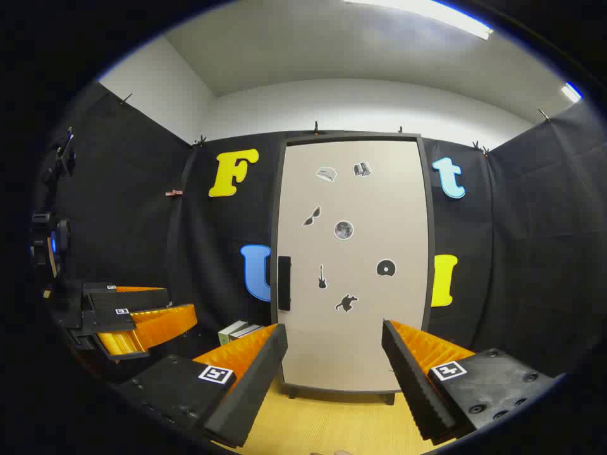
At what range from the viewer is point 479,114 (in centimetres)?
80.8

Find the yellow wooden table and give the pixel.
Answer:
(329,423)

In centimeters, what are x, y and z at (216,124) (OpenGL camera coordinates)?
(-72.2, 92.4, -132.0)

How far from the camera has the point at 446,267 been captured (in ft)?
2.365

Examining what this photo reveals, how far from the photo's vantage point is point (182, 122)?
1.071m

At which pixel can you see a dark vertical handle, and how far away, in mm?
[284, 283], 403 mm

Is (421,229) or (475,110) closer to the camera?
(421,229)

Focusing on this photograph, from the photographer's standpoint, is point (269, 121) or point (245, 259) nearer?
point (245, 259)

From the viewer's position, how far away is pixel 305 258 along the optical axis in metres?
0.406

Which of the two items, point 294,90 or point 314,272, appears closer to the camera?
point 314,272

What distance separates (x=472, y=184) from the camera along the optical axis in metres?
0.731

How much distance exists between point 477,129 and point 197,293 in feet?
6.568

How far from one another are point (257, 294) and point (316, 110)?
4.260 feet

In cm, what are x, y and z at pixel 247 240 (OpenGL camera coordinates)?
(-26.1, -6.6, -91.7)

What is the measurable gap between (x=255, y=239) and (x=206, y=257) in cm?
29.2

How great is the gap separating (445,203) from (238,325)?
1.015m

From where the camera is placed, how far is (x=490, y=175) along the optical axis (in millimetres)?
697

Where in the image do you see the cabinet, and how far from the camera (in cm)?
(354, 265), 37.7 cm

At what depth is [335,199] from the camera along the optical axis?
1.351 feet

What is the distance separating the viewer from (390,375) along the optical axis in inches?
12.33
